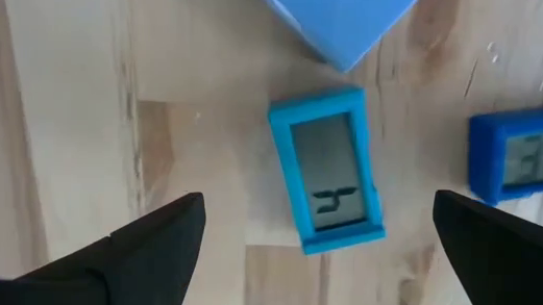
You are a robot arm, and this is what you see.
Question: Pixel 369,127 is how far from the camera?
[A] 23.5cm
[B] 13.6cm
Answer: B

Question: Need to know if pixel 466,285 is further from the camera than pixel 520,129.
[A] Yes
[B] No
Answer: B

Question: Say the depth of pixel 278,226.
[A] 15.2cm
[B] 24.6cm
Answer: A

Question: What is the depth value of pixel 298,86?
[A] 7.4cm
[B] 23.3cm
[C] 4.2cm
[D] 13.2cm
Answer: D

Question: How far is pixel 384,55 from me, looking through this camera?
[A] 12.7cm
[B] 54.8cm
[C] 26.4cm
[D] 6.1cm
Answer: A

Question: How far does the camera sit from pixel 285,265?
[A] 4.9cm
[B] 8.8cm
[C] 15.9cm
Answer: C

